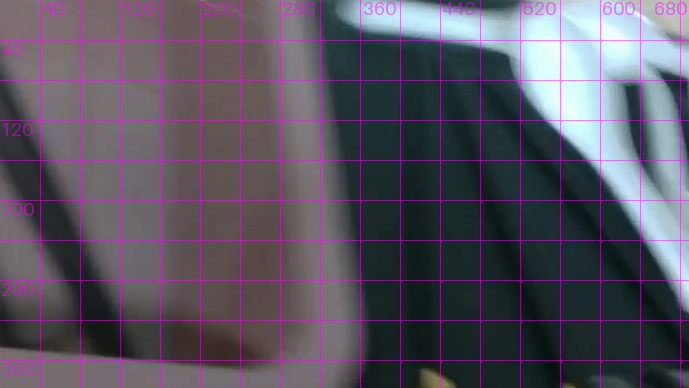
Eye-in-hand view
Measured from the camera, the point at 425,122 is 438 millimeters away.
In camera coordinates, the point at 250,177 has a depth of 304 millimeters.
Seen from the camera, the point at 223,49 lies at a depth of 359 millimeters.
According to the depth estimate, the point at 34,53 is 392 millimeters from the camera.
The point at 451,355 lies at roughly 358 millimeters from the camera.
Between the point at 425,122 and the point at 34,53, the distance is 173 millimeters.
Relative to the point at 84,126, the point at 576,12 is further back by 118 millimeters.
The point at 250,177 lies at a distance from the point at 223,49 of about 75 millimeters.
